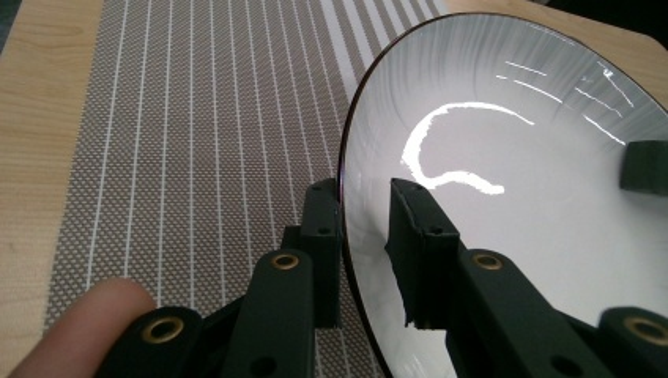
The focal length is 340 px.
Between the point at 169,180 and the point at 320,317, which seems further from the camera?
the point at 169,180

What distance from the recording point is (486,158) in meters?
0.165

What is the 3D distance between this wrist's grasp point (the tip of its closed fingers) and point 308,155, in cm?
9.7

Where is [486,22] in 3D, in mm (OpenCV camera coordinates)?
(69, -76, 155)

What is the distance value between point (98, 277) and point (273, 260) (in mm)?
109

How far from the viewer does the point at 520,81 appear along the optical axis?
0.171m

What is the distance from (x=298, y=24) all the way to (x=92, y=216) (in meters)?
0.195

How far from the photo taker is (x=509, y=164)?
0.168m

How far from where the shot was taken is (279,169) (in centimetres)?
19.1

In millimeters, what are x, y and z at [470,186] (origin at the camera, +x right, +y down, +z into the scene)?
(62, -1, 157)

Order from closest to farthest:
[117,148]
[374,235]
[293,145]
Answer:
[374,235] → [117,148] → [293,145]

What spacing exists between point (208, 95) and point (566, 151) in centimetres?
19.7

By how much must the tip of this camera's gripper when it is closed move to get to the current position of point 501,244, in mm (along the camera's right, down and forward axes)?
(63, 17, 34)

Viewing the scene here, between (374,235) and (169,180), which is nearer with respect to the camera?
(374,235)

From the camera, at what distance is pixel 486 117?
17.1 centimetres

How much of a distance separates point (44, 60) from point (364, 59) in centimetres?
20.0

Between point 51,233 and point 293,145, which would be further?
point 293,145

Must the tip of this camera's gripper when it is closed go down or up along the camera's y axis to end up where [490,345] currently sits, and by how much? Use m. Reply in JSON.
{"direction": "down", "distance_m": 0.018}

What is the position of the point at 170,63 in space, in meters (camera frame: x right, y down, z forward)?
(-0.097, -0.075, 0.202)

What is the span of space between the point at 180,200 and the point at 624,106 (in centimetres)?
21.9

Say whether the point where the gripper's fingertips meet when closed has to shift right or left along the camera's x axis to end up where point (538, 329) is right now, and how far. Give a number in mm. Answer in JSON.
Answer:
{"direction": "right", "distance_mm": 21}

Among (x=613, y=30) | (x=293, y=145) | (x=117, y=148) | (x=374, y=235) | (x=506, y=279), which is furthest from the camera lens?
(x=613, y=30)

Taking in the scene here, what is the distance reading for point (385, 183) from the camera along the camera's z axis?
0.129m

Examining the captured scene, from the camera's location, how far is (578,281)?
0.500ft

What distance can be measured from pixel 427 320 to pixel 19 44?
0.233m

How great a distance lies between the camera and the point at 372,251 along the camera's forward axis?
102mm

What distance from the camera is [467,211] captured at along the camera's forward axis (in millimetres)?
148
